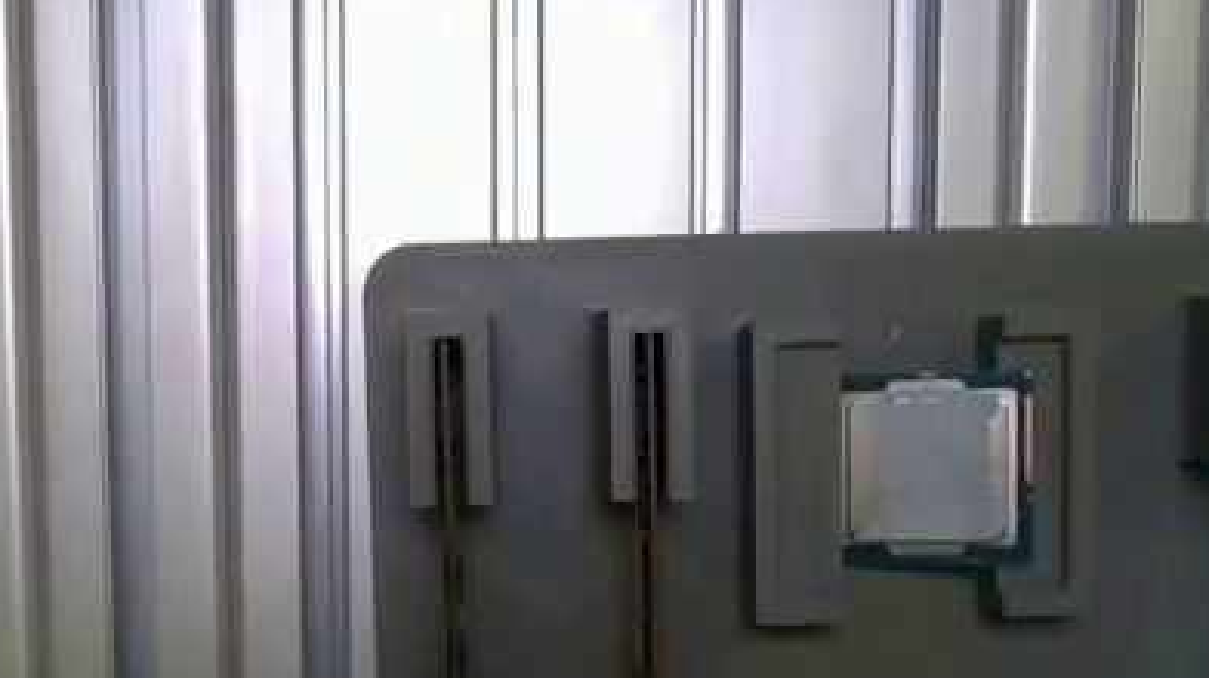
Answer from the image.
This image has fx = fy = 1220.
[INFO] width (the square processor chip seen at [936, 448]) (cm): 3.3
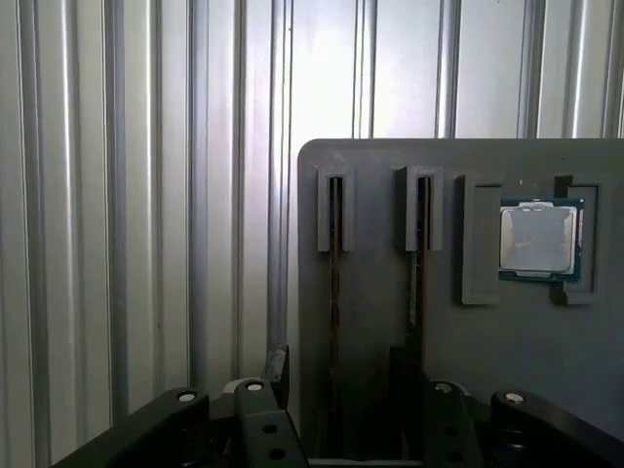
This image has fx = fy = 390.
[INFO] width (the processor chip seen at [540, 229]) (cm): 3.3
